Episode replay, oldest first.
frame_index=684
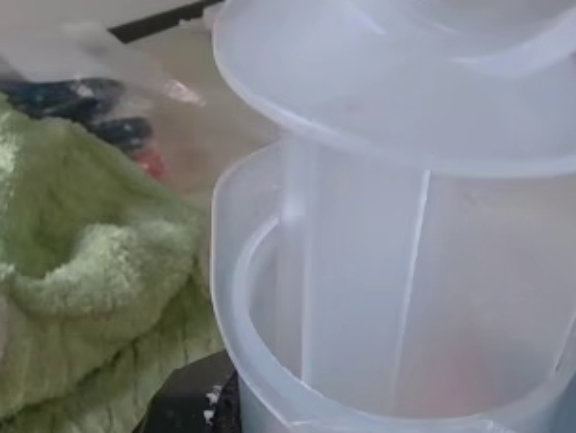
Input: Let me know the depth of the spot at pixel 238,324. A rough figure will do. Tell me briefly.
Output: 72mm, roughly.
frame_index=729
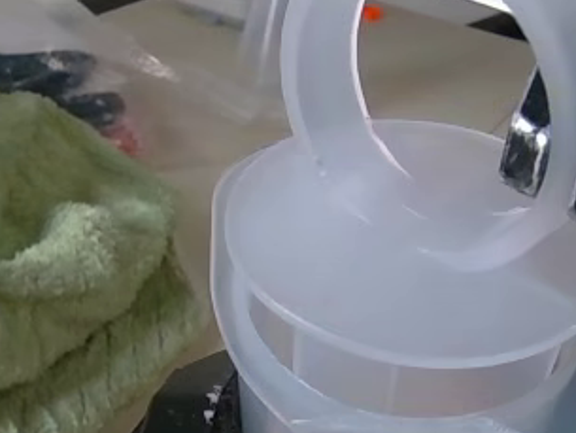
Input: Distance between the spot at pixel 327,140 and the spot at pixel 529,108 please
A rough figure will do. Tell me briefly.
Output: Roughly 19mm in a straight line.
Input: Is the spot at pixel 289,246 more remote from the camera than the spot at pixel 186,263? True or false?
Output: false
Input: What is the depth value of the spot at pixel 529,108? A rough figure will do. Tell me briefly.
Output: 68mm from the camera.
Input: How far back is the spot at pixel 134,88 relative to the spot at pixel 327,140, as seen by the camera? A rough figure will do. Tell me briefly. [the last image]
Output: 425mm more distance.
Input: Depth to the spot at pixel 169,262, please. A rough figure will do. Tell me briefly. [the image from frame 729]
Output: Roughly 386mm from the viewpoint.
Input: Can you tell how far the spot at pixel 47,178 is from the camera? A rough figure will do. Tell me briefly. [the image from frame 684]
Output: The spot at pixel 47,178 sits about 387mm away.
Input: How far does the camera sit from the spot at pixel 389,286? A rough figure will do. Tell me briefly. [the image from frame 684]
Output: About 62mm from the camera.
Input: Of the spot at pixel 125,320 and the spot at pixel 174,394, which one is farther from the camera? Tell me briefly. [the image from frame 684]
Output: The spot at pixel 125,320, I'd say.
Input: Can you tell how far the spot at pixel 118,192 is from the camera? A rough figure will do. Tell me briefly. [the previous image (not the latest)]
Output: Maybe 427mm.
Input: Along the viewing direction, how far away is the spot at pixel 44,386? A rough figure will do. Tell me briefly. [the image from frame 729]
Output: 304mm or so.
